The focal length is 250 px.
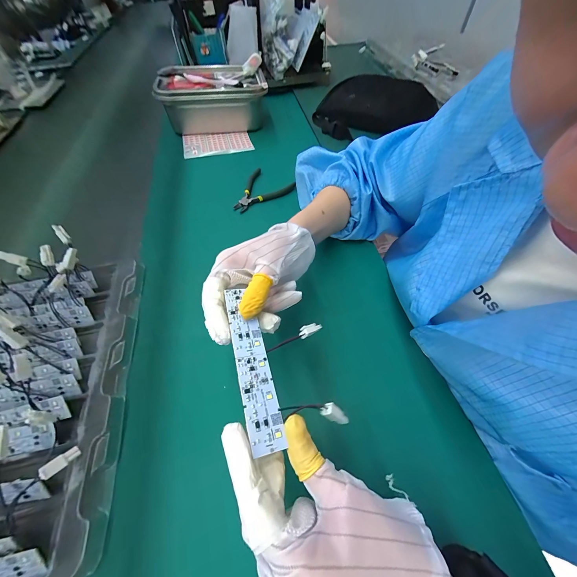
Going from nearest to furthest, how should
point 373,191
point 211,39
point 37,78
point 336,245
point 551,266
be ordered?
point 551,266
point 373,191
point 336,245
point 211,39
point 37,78

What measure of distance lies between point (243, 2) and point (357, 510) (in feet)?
3.519

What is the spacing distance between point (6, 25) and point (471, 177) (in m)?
1.175

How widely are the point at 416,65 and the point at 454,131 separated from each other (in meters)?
0.648

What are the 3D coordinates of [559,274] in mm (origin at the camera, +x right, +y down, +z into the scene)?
(172, -9, 159)

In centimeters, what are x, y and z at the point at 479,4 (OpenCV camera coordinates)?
(103.2, -153.2, 134.5)

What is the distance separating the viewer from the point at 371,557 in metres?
0.126

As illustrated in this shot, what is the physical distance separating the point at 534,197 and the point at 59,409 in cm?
43.5

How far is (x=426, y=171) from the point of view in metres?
0.281

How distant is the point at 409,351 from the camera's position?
0.329 m

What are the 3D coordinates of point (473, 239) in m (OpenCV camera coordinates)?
(0.146, -0.039, 0.197)

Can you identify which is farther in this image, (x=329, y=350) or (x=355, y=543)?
(x=329, y=350)

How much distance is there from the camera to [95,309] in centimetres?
32.7

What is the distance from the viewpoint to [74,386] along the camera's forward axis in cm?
26.1

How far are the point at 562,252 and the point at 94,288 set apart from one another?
18.73 inches

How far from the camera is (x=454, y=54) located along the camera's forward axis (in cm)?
154.3

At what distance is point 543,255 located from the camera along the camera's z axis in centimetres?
16.8

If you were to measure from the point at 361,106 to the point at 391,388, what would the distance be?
572 millimetres

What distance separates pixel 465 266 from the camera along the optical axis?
0.195m

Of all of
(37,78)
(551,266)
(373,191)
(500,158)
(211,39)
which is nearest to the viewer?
(551,266)

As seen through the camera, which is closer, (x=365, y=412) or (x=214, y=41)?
(x=365, y=412)

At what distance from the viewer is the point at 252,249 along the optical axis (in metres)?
0.233
